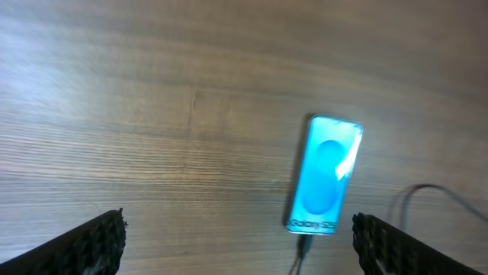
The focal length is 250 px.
The side offset from the fingertips to the phone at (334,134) works out to 11 centimeters right.
In the gripper's forward direction, the gap from the tips to the phone measures 20 centimeters.
